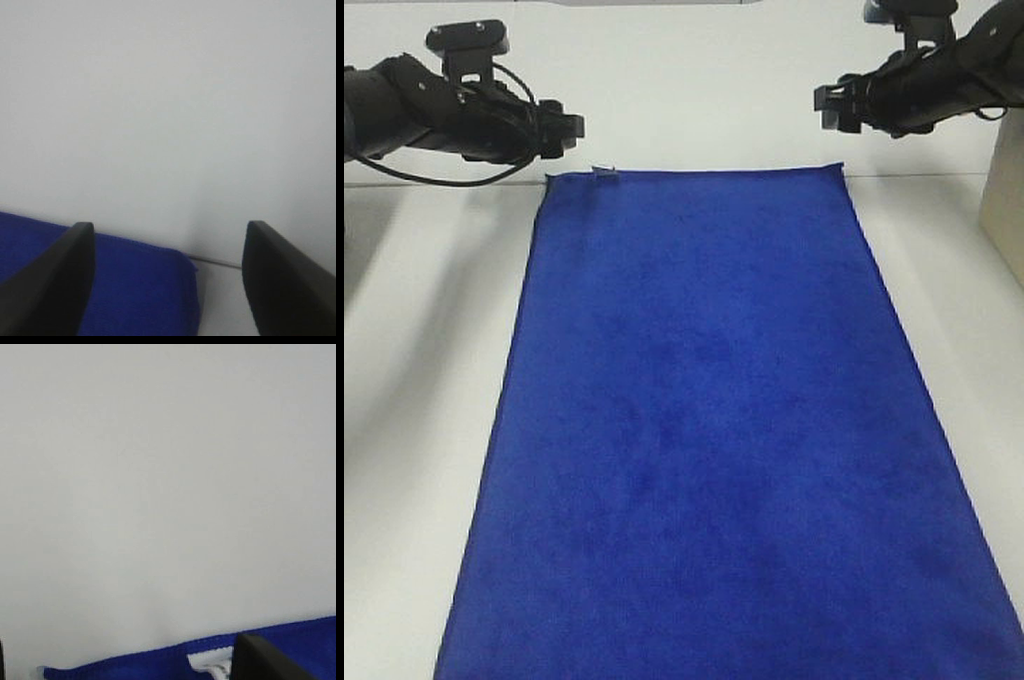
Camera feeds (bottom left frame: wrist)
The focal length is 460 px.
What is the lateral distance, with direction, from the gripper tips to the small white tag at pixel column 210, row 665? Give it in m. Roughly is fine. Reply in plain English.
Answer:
With respect to the gripper tips, the lateral displacement of the small white tag at pixel column 210, row 665 is 0.04 meters right.
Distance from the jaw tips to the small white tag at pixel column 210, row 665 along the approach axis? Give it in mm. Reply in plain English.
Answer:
For the fingertips to be even with the small white tag at pixel column 210, row 665, the arm must advance 72 millimeters.
